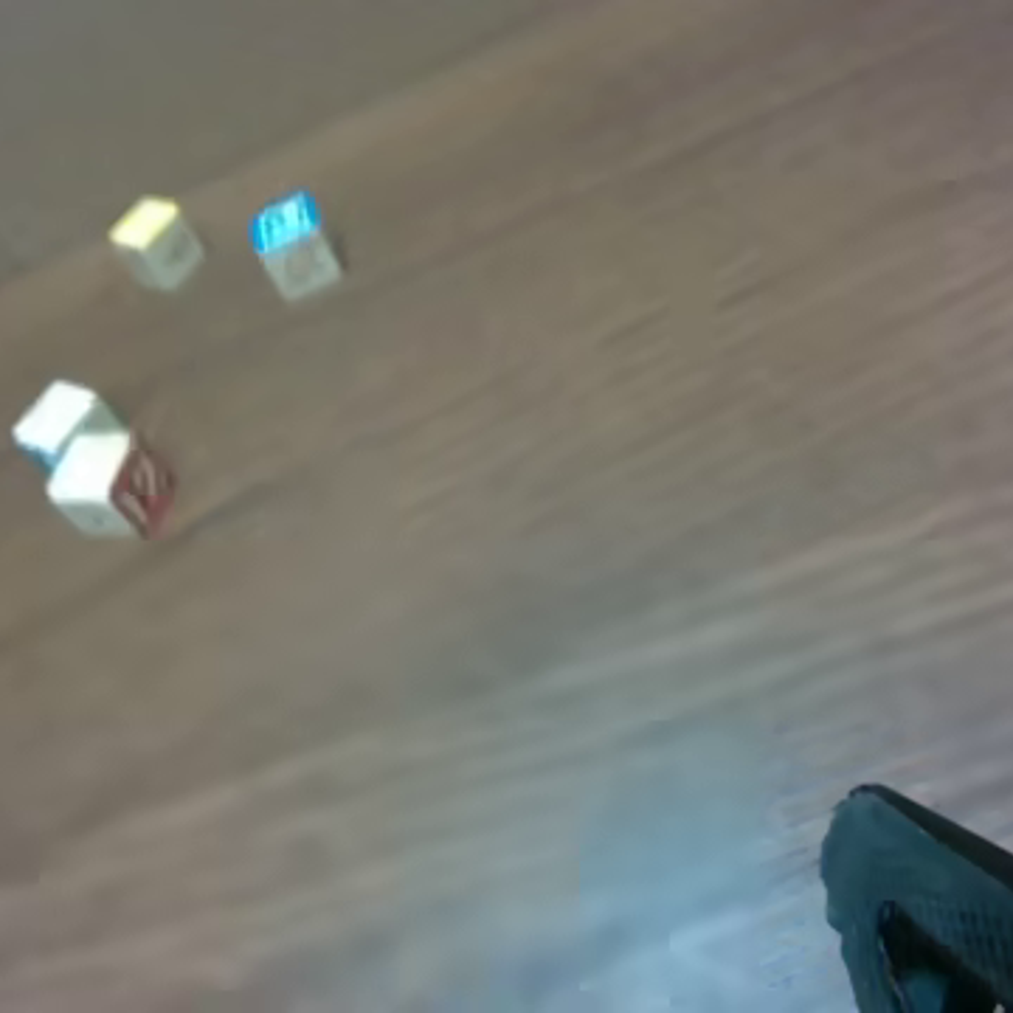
Q: Give an estimate of the overall length of the blue-edged cube at pixel (x=291, y=240). (Unit: cm) Roughly is fine. Tell me briefly.
A: 4 centimeters or so.
Q: What's the blue-edged cube at pixel (x=291, y=240)'s width (cm)? Roughly is fine. Tell me briefly.
A: About 3 centimeters across.
